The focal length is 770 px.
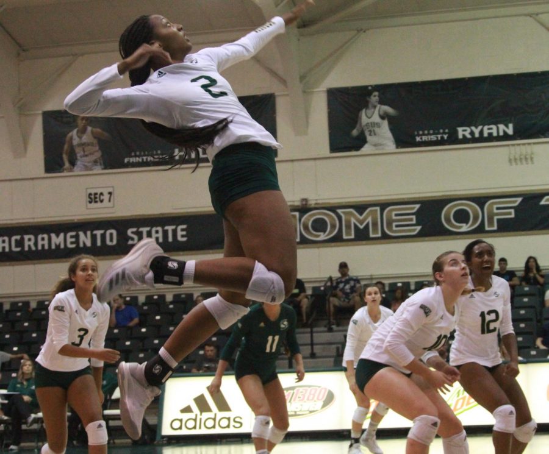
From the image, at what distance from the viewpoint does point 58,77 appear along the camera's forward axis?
62.0 feet

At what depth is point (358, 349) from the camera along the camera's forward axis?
10000mm

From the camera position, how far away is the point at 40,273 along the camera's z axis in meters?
18.5

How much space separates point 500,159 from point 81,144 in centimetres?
979

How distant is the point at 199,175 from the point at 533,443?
35.3 feet

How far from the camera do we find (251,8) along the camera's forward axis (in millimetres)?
17141

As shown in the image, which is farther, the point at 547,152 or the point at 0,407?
the point at 547,152

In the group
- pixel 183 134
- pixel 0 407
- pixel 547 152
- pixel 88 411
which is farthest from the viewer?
pixel 547 152

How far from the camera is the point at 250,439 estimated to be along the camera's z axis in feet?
38.7

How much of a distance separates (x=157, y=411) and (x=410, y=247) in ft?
22.1

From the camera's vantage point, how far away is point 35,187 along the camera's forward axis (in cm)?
1877

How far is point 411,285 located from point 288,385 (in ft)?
19.5

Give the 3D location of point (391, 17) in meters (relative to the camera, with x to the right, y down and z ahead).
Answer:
(2.70, -4.80, 17.58)

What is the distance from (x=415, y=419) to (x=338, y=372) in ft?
20.4

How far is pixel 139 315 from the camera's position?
16359 millimetres

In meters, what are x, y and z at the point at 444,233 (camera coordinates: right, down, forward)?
(3.79, 0.15, 17.03)

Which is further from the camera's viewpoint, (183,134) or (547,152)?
(547,152)

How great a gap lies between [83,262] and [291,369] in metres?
6.21

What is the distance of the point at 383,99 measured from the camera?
17188 mm

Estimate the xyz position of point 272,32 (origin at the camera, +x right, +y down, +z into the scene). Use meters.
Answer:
(-0.01, -1.25, 4.91)

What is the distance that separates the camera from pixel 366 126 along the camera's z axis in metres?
17.3

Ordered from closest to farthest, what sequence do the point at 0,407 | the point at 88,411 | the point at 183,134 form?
the point at 183,134 → the point at 88,411 → the point at 0,407

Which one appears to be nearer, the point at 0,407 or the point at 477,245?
the point at 477,245
